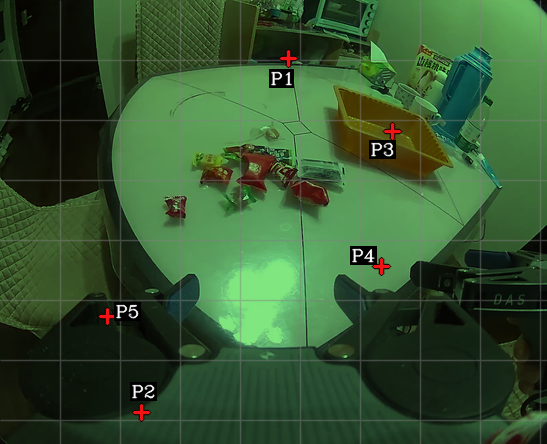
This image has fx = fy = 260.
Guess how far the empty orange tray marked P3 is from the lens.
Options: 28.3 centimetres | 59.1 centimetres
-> 59.1 centimetres
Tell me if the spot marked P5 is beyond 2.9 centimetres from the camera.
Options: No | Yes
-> Yes
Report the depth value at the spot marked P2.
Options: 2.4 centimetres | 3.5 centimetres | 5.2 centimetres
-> 3.5 centimetres
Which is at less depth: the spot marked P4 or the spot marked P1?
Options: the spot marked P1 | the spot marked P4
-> the spot marked P4
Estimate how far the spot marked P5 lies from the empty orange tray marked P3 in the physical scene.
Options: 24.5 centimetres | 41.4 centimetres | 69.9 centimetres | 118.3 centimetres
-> 69.9 centimetres
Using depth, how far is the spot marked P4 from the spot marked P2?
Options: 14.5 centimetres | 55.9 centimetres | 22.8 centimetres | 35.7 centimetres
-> 35.7 centimetres
